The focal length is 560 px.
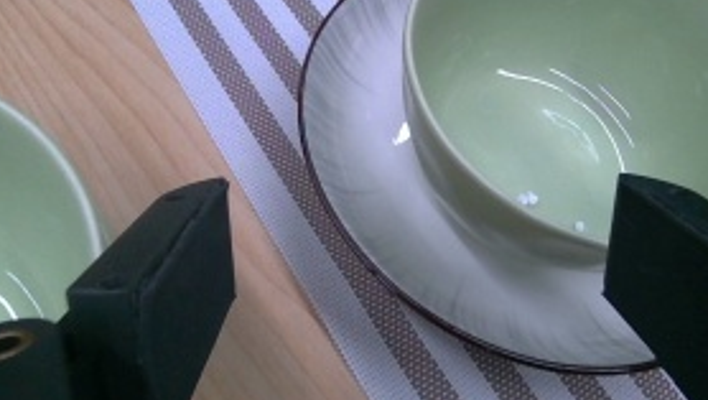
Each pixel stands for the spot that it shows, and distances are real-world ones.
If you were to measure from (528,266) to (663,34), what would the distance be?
101 mm

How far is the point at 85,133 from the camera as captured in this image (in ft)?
0.694

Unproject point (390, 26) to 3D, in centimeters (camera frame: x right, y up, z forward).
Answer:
(1.6, 7.4, 23.1)

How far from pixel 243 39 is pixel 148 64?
0.040m

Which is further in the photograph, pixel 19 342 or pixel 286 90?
pixel 286 90

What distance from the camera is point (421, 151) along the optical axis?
0.537 feet

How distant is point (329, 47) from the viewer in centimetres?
20.9

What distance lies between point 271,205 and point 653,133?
5.98 inches

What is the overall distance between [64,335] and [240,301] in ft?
0.415

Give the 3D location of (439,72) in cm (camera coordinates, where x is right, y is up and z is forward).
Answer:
(3.4, 5.1, 21.6)

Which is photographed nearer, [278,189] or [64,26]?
[278,189]

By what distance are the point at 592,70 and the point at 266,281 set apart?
6.13 inches

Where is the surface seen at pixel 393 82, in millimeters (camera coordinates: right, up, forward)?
(17, 49, 230)

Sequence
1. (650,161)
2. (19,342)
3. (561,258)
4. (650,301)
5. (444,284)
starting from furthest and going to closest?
1. (650,161)
2. (444,284)
3. (561,258)
4. (650,301)
5. (19,342)

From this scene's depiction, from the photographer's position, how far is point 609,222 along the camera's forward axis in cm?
21.6

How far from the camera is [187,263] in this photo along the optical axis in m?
0.078

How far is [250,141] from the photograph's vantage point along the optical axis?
0.218 metres

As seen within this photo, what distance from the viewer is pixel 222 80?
22.9 cm

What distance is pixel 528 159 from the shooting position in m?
0.225

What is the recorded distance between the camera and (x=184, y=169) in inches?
8.27

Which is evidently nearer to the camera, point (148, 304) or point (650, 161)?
point (148, 304)

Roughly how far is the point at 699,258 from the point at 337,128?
0.479 ft

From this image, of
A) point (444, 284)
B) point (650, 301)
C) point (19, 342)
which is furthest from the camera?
point (444, 284)
